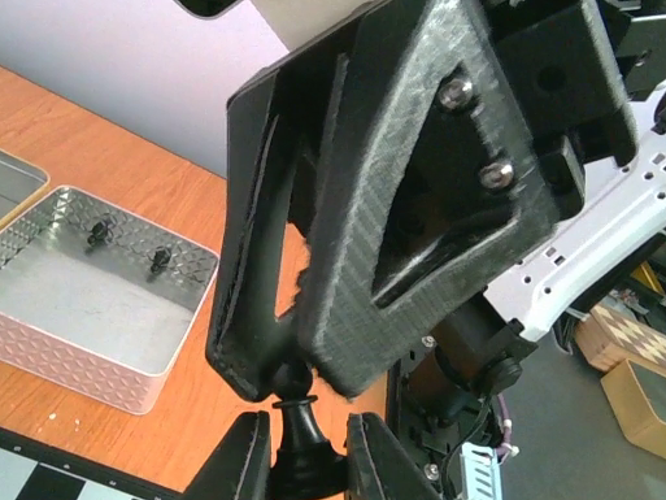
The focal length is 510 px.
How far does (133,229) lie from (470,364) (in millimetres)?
345

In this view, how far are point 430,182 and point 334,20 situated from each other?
52mm

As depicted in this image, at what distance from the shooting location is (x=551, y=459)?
1.898 feet

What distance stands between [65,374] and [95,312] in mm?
83

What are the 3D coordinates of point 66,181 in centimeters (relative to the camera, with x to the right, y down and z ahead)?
(-29.9, -7.8, 55.3)

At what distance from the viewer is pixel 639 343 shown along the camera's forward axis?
0.785 meters

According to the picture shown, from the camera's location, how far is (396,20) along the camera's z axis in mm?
101

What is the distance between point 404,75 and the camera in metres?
0.093

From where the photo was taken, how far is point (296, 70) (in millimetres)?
127

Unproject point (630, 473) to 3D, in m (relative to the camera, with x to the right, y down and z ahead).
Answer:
(0.361, 0.272, 0.629)

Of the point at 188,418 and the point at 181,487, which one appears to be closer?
the point at 181,487

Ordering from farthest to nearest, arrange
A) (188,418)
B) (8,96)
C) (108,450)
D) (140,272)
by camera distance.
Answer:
(8,96) > (140,272) > (188,418) > (108,450)

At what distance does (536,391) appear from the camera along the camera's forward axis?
2.190 ft

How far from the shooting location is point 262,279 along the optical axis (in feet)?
0.330

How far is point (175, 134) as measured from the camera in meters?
0.762

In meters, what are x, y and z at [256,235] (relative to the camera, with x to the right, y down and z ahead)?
(-0.016, -0.003, 0.102)

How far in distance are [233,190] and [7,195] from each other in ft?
1.554

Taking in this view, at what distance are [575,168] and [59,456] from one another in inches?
13.58

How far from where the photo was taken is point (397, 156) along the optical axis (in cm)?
9.4

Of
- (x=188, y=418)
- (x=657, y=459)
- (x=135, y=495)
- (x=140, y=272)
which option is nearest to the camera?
(x=135, y=495)

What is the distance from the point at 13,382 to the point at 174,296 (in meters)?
0.168

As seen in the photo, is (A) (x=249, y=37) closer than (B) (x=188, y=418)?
No

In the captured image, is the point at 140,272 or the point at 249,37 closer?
the point at 140,272
